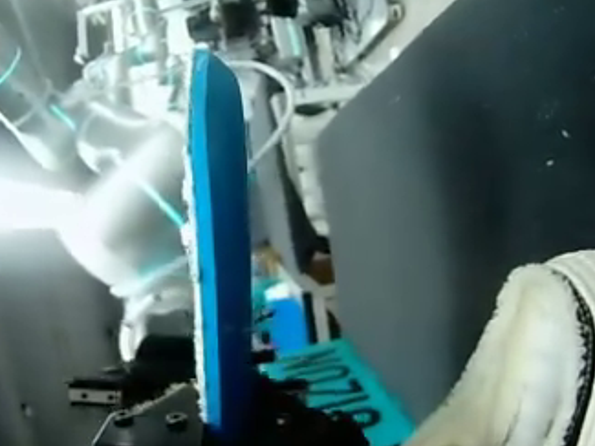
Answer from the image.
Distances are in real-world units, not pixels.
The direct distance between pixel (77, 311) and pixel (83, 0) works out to 16.8 feet.
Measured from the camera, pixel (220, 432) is 0.3 feet away.
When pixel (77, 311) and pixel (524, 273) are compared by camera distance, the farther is pixel (77, 311).
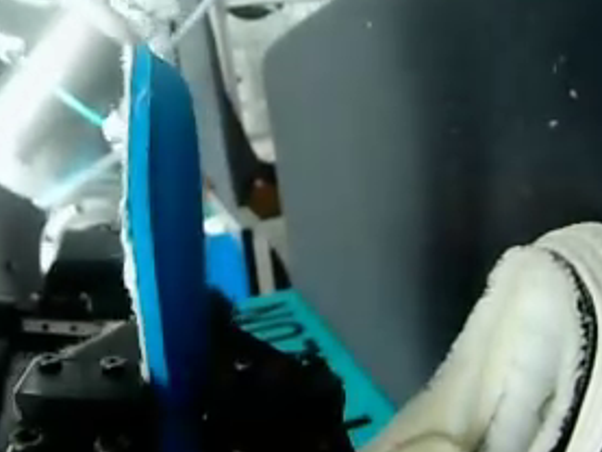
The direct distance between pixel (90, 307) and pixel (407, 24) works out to 0.8 feet.
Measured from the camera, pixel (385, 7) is 1.0 feet away.
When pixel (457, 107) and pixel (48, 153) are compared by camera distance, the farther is pixel (48, 153).
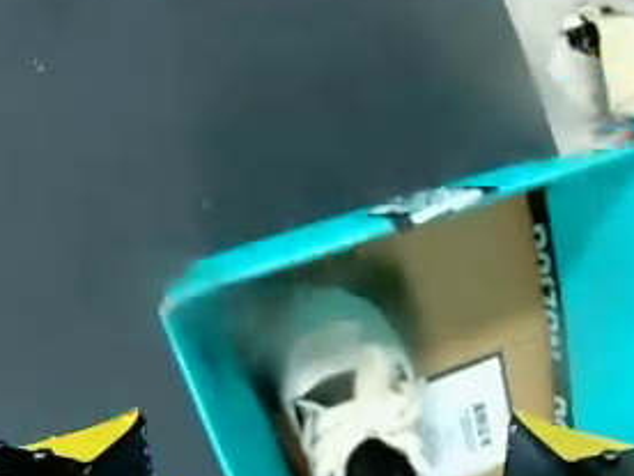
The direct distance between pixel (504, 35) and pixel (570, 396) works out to 1.1 feet.
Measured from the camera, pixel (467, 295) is 1.2 feet away.
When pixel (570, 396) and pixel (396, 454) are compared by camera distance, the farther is pixel (570, 396).
